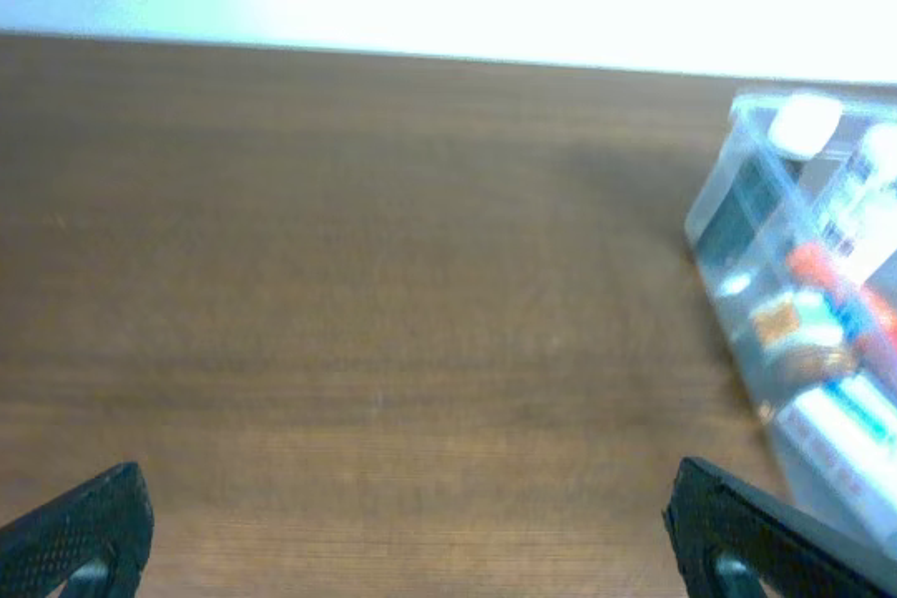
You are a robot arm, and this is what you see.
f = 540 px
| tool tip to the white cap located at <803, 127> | 33.9 centimetres |
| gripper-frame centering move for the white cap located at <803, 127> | right by 22.5 centimetres and up by 2.6 centimetres |
